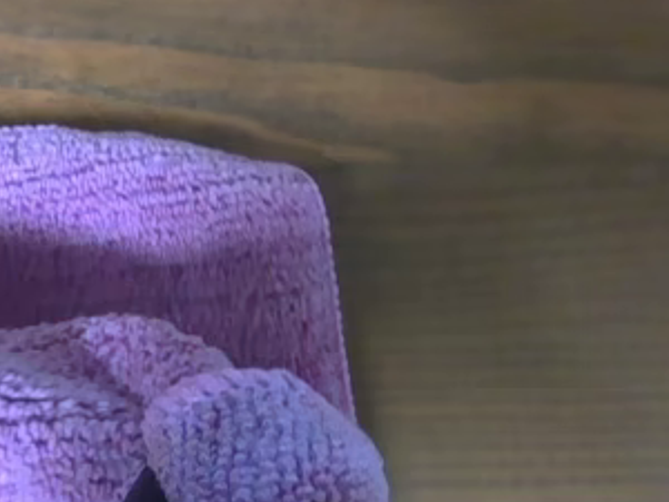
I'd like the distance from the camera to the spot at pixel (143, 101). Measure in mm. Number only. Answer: 174
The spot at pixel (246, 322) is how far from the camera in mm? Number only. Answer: 165
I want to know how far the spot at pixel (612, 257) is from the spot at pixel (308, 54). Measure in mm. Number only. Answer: 86
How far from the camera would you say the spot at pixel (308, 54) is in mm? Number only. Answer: 182
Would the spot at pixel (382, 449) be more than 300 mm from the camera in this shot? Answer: no
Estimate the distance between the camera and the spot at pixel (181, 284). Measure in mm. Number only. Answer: 165
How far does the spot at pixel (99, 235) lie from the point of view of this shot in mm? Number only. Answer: 163
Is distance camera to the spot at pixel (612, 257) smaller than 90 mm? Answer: no
